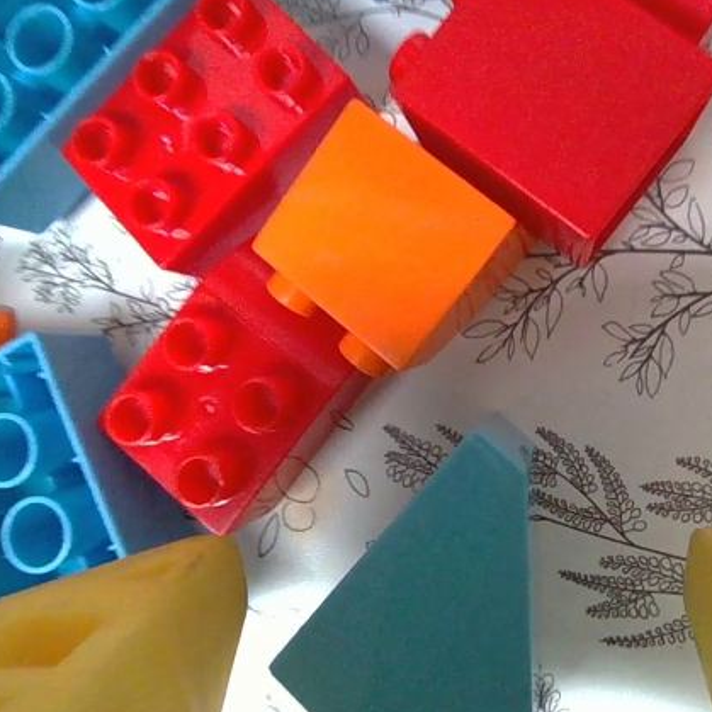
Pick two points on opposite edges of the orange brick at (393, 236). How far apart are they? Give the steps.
Actual span ≈ 2.8 cm
Opposite edges: (331, 317), (446, 167)
Span in pixels = sqrt((446 - 331)^2 + (317 - 167)^2) = 189 px
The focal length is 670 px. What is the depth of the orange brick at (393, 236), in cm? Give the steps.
Distance = focal length * actual span / span in pixels = 670 * 2.8 / 189 = 9.9 cm
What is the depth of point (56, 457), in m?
0.12
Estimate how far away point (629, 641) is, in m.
0.12
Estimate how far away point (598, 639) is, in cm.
11.9
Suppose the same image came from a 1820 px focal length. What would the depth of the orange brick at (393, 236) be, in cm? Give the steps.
Distance = focal length * actual span / span in pixels = 1820 * 2.8 / 189 = 27.0 cm
